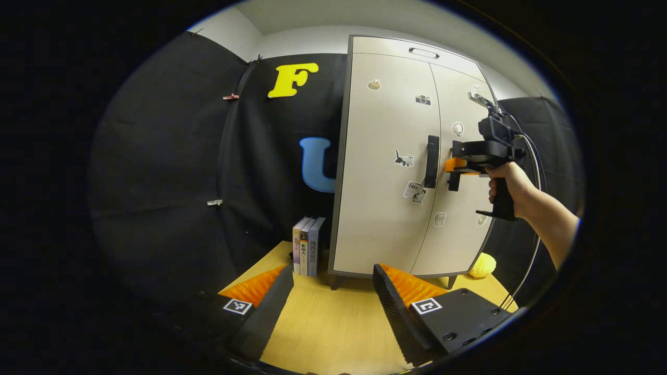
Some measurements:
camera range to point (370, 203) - 16.8 in
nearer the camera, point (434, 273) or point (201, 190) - point (434, 273)
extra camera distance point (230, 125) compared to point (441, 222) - 15.5 in
